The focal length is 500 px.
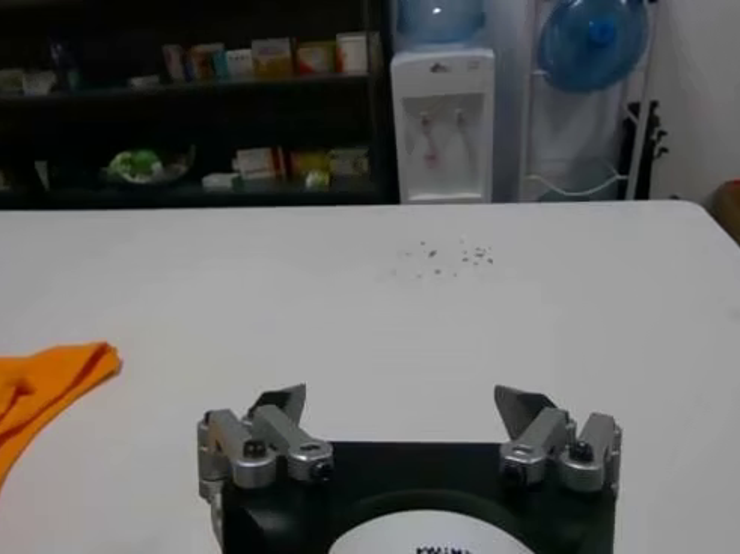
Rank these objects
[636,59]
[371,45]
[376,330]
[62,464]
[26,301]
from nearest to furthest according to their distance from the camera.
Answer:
[62,464], [376,330], [26,301], [636,59], [371,45]

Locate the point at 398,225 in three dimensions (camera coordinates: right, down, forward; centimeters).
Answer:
(3.9, -7.0, 67.9)

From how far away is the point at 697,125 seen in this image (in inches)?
66.28

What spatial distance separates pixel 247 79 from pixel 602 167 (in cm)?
129.0

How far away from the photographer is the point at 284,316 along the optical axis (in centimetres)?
51.9

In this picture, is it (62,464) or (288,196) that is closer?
(62,464)

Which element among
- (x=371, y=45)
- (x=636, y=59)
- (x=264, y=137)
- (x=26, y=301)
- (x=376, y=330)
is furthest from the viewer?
(x=264, y=137)

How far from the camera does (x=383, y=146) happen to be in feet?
5.646

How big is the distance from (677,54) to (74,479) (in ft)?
6.329

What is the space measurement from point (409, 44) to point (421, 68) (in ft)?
0.488

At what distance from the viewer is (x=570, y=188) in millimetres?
1861

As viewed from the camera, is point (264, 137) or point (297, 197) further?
point (264, 137)

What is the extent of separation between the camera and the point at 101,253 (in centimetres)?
69.7

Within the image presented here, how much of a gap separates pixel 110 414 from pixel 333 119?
1.636 m

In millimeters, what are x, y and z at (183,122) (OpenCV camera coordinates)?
(-747, -616, 2005)

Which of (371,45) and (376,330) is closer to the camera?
(376,330)

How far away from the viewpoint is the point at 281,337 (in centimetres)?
48.8

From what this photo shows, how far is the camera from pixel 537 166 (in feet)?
6.046

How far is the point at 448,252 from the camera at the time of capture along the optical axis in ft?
1.974

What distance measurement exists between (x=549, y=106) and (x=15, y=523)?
181.8cm

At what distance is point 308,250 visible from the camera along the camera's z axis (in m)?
0.644

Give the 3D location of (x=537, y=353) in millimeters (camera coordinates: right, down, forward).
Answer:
(145, 66, 430)

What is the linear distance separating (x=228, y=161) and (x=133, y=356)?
1.696 metres
